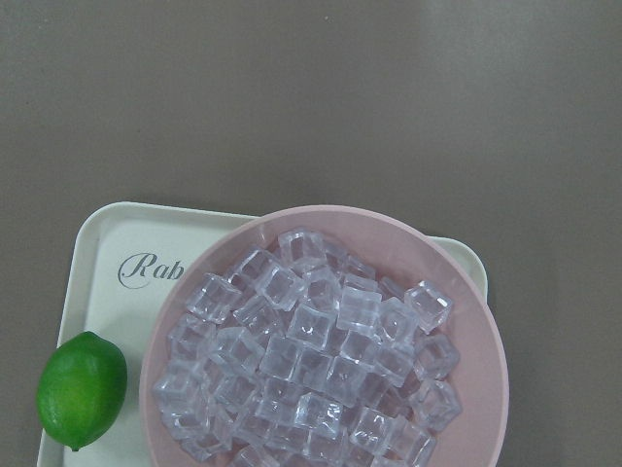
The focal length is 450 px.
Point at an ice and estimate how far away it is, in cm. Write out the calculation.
Position in the image: (432, 305)
Endpoints: (416, 287), (442, 322)
Apparent span = sqrt((442 - 416)^2 + (322 - 287)^2) = 44 px
Actual span ≈ 2.7 cm
Distance = focal length * actual span / apparent span = 450 * 2.7 / 44 = 27.6 cm
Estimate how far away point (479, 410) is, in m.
0.267
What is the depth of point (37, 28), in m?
0.357
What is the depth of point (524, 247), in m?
0.361
